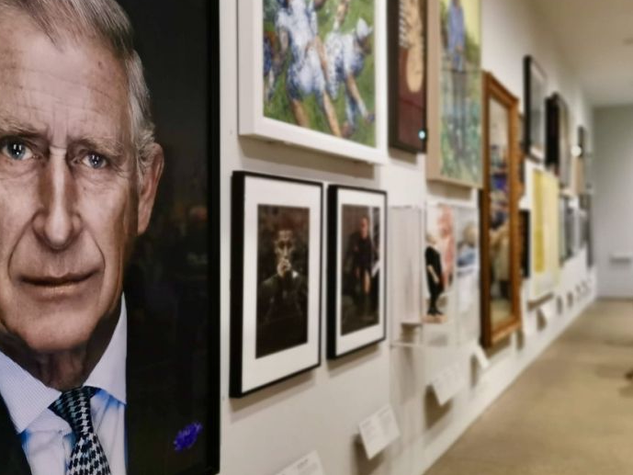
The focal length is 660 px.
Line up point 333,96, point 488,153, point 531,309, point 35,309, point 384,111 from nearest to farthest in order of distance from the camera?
1. point 35,309
2. point 333,96
3. point 384,111
4. point 488,153
5. point 531,309

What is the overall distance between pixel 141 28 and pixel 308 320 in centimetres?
153

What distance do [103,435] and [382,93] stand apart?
2.56 meters

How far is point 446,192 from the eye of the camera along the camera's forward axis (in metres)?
5.21

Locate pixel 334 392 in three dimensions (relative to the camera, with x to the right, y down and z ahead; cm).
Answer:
(10, 80, 343)

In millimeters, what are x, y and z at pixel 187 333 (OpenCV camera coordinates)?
(-438, 329, 2295)

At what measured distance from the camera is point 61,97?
179cm

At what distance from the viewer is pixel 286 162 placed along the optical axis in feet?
9.65

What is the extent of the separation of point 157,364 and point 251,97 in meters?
1.06

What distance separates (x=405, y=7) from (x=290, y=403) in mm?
2657

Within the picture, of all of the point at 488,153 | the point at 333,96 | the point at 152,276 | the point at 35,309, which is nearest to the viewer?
the point at 35,309

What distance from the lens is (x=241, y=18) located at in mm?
2570

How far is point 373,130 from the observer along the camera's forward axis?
12.1ft

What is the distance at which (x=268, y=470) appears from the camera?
9.26 ft

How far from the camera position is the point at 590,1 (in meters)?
9.60

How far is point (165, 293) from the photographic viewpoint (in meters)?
2.19

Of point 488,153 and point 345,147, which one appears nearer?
point 345,147

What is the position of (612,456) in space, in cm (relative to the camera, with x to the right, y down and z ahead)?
(231, 171, 511)

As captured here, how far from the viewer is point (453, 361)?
5.34 metres

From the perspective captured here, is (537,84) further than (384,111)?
Yes

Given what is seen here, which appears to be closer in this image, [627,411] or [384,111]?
[384,111]

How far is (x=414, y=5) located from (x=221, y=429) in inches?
124

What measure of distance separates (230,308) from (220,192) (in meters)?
0.45
